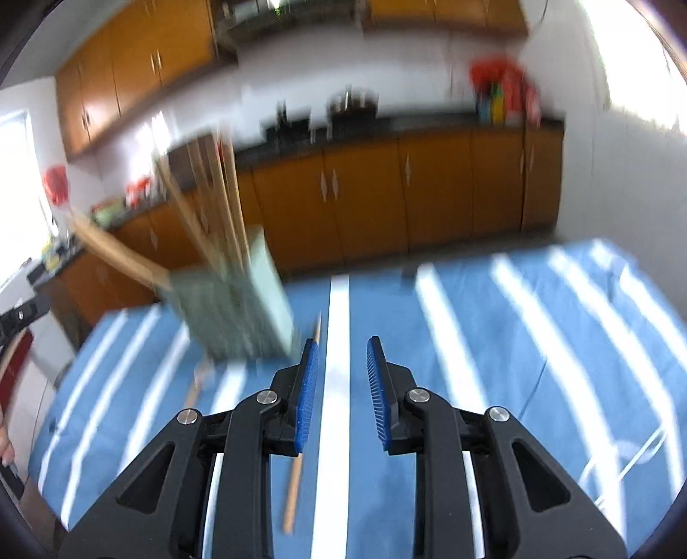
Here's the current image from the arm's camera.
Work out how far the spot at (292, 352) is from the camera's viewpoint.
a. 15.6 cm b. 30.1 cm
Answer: b
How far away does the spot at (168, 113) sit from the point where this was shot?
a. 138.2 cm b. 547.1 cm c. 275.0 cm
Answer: a
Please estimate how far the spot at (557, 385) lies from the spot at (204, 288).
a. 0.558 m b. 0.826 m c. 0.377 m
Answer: c
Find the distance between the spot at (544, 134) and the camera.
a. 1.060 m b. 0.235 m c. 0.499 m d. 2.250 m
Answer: a
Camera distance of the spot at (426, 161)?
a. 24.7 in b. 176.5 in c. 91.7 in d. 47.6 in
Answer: d
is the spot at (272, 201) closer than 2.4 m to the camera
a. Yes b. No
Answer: a
